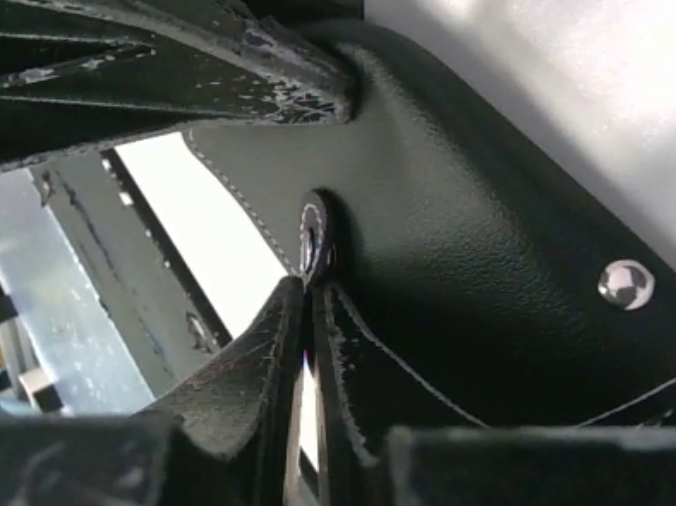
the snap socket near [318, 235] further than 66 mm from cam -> yep
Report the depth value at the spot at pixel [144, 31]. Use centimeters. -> Its depth is about 9.6 cm.
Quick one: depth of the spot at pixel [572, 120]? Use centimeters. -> That's 9.7 cm.
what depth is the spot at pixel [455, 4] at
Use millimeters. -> Close to 105 mm.
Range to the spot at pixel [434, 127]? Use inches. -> About 4.2 in from the camera.
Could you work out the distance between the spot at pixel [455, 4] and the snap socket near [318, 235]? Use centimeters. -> ~5.4 cm
